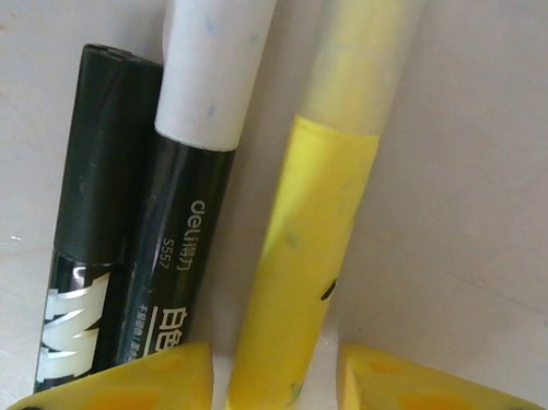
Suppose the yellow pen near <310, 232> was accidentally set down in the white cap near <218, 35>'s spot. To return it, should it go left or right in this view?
right
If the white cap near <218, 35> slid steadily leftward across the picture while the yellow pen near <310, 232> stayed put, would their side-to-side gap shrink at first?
no
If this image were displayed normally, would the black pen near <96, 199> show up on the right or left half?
left
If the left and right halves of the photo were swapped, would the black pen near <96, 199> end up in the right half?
yes
